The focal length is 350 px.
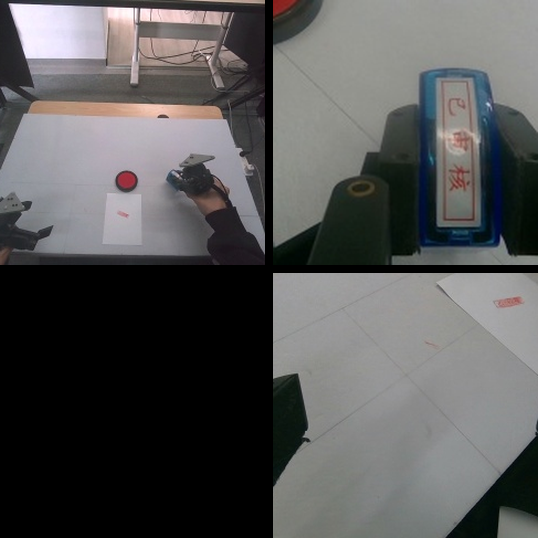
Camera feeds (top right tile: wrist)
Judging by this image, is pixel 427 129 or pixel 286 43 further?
pixel 286 43

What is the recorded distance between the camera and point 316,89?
173 mm

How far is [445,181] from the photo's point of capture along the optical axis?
0.273 ft

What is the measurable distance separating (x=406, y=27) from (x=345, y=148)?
3.00 inches

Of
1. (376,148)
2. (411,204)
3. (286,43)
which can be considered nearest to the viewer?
(411,204)

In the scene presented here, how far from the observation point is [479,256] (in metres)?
0.145

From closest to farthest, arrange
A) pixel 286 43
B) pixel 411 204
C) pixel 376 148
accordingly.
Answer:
pixel 411 204 < pixel 376 148 < pixel 286 43

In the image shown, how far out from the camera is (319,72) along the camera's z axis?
0.580 feet

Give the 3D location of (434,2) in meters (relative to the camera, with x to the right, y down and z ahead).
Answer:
(0.017, -0.076, 0.196)

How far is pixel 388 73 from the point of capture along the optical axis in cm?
17.7

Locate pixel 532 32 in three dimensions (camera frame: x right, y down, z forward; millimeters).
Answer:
(72, -57, 189)

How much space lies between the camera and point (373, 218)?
6.3 centimetres

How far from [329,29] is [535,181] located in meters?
0.149

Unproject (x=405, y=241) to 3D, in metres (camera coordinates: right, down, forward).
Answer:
(0.000, 0.024, 0.077)

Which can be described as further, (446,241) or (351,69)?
(351,69)

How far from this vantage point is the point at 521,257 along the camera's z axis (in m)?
0.145

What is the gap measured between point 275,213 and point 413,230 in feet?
0.307

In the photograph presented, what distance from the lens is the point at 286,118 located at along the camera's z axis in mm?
167

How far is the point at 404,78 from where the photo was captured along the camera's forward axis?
176mm

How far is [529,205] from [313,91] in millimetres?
127

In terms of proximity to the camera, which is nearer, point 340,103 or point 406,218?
point 406,218

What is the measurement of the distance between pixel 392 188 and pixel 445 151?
0.057ft

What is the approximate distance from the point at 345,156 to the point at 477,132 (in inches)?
3.43
